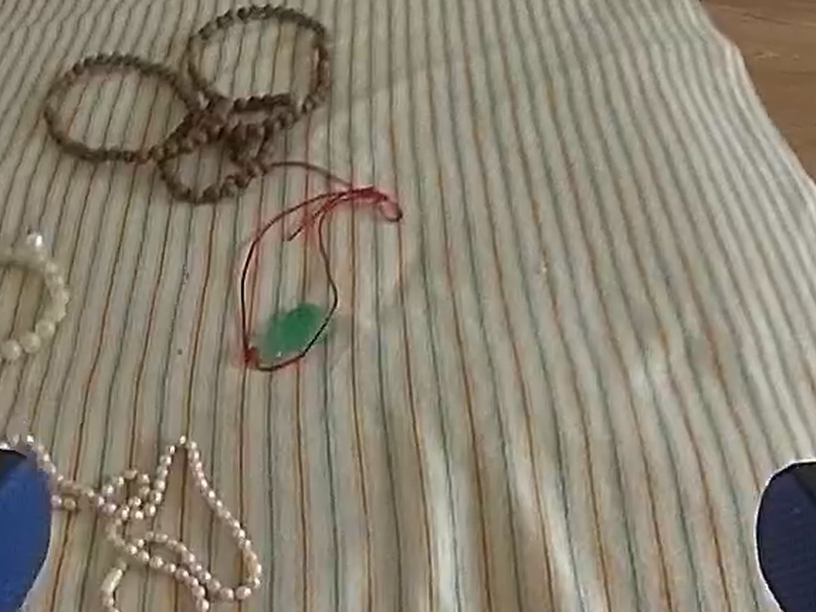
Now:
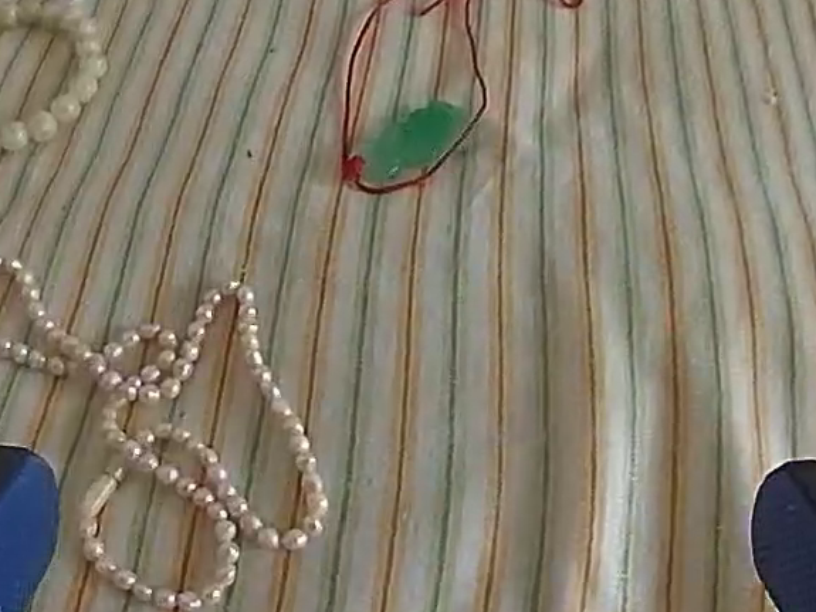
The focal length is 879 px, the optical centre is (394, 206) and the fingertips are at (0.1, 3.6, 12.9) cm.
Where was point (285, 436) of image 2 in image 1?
[228, 530]
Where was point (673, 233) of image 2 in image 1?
[470, 374]
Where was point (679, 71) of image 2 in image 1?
[474, 259]
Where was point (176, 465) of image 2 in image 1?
[161, 556]
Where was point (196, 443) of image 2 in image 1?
[172, 541]
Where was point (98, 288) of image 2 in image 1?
[90, 450]
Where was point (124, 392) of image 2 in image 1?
[119, 515]
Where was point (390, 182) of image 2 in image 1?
[278, 362]
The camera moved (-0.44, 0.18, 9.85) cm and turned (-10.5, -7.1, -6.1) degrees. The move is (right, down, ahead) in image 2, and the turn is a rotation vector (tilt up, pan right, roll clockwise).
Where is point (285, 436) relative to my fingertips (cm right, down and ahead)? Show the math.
Match in image 1: (228, 530)
Lens distortion: too large to triangulate
Depth ≈ 16.6 cm
Right of the camera ≈ -2.1 cm
Down from the camera ≈ 4.5 cm
From the fingertips = (right, down, depth) - fingertips = (-2.1, 4.5, 16.6) - (0.1, 3.6, 12.9) = (-2.2, 0.9, 3.7) cm
Would closing now pinch that exact spot? no
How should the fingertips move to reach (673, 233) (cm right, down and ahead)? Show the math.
Match in image 1: (470, 374)
Lens distortion: too large to triangulate
Depth ≈ 19.0 cm
Right of the camera ≈ 6.3 cm
Down from the camera ≈ 0.6 cm
From the fingertips = (right, down, depth) - fingertips = (6.3, 0.6, 19.0) - (0.1, 3.6, 12.9) = (6.2, -3.0, 6.1) cm
Would closing now pinch that exact spot? no
